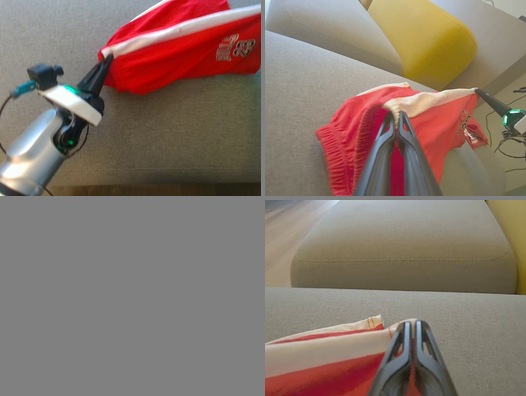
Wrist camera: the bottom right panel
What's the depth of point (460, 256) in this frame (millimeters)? The depth is 518 millimeters.
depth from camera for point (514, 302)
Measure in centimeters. About 32 centimeters.
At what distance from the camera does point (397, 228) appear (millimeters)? Around 596 millimeters.
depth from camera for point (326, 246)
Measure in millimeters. 574 millimeters.
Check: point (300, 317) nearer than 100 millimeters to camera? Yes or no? No.
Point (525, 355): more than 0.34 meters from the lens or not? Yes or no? No.
